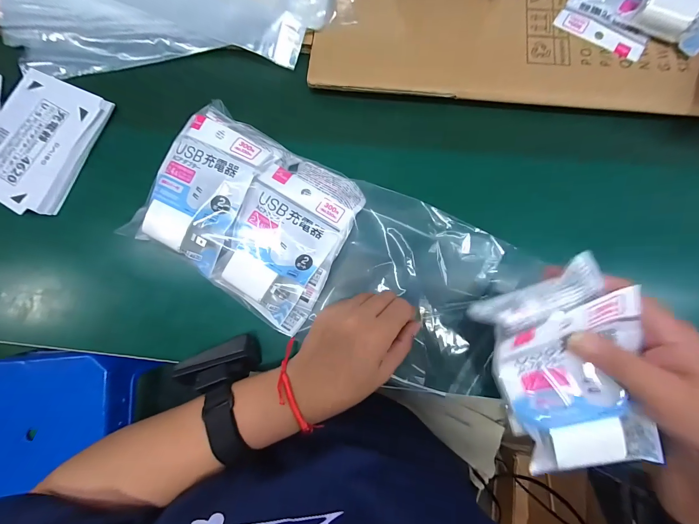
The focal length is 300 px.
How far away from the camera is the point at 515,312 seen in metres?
0.21

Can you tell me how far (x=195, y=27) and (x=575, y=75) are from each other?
43.6 centimetres

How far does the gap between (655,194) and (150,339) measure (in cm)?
107.9

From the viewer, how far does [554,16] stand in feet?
1.11

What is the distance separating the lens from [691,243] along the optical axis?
1.420ft

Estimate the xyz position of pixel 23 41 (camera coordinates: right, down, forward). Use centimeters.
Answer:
(-39.5, -26.7, 35.8)

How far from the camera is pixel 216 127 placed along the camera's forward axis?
0.28 m

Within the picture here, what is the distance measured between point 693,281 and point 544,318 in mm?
445

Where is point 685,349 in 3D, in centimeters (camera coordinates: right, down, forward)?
(21.0, 5.5, 18.5)

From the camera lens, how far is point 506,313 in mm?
211

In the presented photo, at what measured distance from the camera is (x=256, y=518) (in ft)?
0.63

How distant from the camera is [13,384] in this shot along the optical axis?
61.9 cm

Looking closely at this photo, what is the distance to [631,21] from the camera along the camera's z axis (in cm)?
32.7

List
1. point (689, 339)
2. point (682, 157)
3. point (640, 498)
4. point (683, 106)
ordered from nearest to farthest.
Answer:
point (689, 339)
point (640, 498)
point (683, 106)
point (682, 157)

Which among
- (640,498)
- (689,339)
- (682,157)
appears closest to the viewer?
(689,339)

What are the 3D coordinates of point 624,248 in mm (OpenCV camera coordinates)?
(432, -22, 464)

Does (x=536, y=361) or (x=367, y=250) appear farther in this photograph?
(x=367, y=250)

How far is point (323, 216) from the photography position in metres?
0.28

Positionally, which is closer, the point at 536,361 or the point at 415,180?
the point at 536,361

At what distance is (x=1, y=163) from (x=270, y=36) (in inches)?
13.12

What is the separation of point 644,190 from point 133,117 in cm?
69.0

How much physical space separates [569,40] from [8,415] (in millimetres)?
1155

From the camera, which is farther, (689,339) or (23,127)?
(23,127)
